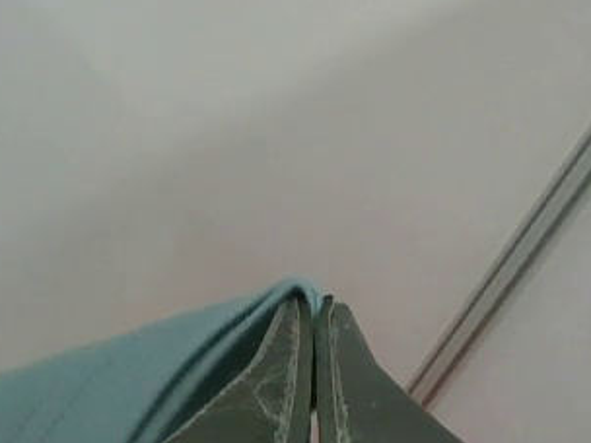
In camera coordinates, the spot at pixel (x=533, y=249) has a depth of 740mm.
Measured in 3D, the distance from the spot at pixel (x=67, y=88) to the spot at pixel (x=347, y=236) is 295mm.
Seen from the camera, the spot at pixel (x=12, y=224) lies at a depth of 735mm.
The Euclidean distance from the spot at pixel (x=588, y=306) to the spot at pixel (x=496, y=420) measures 146mm.
In camera coordinates, the spot at pixel (x=496, y=420) has a depth of 718mm.
The distance from the camera to the spot at pixel (x=255, y=179) is 719mm.
In camera coordinates, the spot at pixel (x=67, y=88) has a depth of 671mm.
The range from the camera to the spot at pixel (x=347, y=236) is 753mm.
